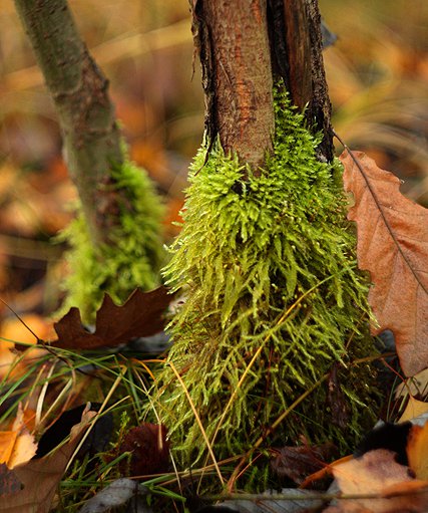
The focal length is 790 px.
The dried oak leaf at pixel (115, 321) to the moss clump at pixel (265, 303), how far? My estimate is 4.6 inches.
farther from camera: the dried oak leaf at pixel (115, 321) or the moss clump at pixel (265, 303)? The dried oak leaf.
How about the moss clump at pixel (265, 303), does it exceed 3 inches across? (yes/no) Yes
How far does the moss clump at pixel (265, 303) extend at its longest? around 7.0 inches
